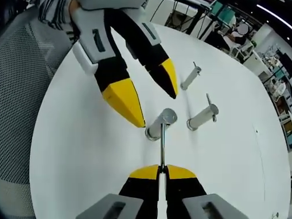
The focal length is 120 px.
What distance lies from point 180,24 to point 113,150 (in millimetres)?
2332

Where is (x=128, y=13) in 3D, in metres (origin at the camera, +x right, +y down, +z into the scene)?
(-0.022, -0.106, 0.103)

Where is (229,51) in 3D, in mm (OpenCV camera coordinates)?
(1517, -1094, 1655)

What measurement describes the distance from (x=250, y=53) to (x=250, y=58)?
16.6 cm

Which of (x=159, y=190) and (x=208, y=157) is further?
(x=208, y=157)

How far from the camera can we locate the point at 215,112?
0.162 metres

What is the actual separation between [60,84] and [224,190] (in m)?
0.378

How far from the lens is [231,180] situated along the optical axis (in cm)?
17.6

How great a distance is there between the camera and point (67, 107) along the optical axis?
0.170 meters

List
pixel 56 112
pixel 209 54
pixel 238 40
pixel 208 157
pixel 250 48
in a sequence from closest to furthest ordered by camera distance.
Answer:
1. pixel 56 112
2. pixel 208 157
3. pixel 209 54
4. pixel 238 40
5. pixel 250 48

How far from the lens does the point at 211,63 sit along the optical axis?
0.382 meters

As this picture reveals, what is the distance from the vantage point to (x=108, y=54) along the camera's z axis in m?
0.091

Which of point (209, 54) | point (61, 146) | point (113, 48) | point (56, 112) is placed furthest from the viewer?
point (209, 54)

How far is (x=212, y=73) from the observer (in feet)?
1.130

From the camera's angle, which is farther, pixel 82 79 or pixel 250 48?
pixel 250 48

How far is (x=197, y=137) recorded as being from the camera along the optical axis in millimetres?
207

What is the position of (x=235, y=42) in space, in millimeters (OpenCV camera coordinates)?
(1652, -1278, 1544)

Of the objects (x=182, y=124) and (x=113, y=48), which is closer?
(x=113, y=48)

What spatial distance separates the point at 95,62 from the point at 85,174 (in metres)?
0.140

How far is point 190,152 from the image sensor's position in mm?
189

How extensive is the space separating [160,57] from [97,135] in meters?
0.134

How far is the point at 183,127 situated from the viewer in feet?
0.691

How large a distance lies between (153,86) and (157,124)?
0.351 feet
